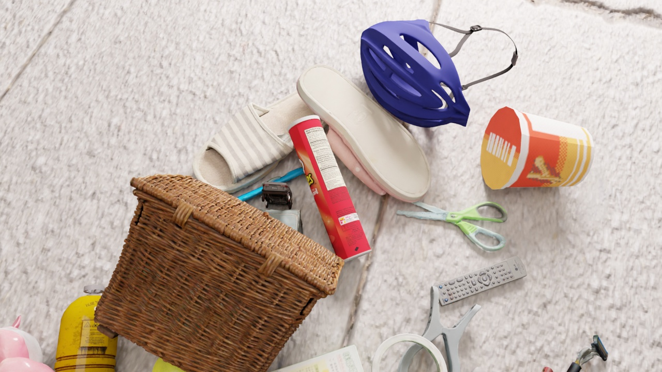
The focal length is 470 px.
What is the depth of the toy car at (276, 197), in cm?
68.8
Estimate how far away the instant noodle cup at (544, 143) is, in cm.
72.0
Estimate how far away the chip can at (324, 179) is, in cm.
69.2
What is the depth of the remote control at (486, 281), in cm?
68.1
